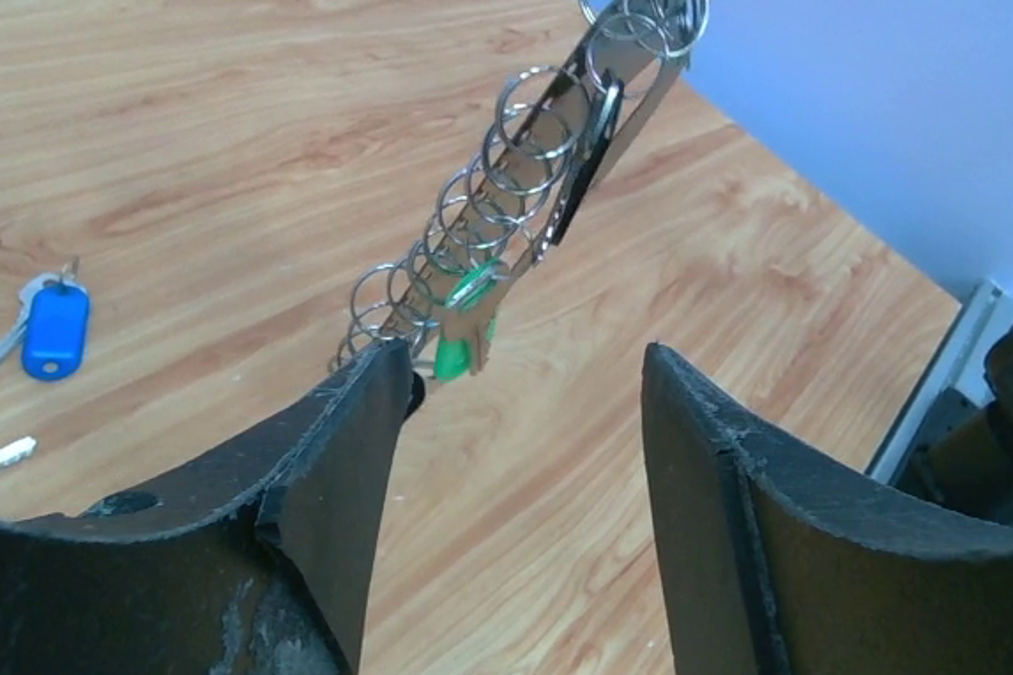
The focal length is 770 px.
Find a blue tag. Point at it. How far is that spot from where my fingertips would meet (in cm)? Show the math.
Where the fingertips would meet: at (517, 360), depth ≈ 14.9 cm
Blue tag: at (60, 303), depth ≈ 33.6 cm
Ahead = object depth − fingertip depth = 33.6 − 14.9 = 18.7 cm
Right of the fingertips ≈ -20.4 cm
Down from the fingertips ≈ -0.3 cm
Distance = √(ahead² + right² + down²) = √(18.7² + (-20.4)² + (-0.3)²) = 27.7 cm
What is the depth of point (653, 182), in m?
0.601
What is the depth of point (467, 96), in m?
0.587
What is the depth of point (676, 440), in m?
0.112
